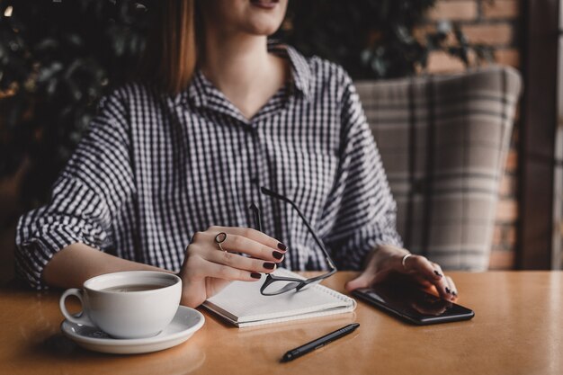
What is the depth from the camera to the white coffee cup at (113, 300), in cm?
55.8
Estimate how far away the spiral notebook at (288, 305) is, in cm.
70.6
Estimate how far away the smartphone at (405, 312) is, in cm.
73.0
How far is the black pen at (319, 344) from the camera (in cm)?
58.0
